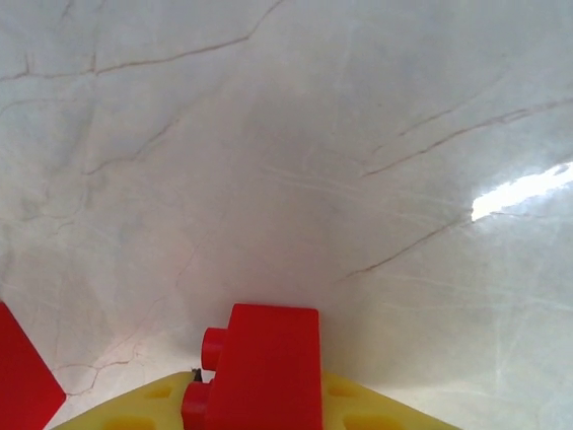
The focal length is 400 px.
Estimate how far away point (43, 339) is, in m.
0.115
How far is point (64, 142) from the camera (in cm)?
8.4
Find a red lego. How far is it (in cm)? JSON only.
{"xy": [252, 421], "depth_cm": 6.3}
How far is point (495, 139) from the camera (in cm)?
6.5
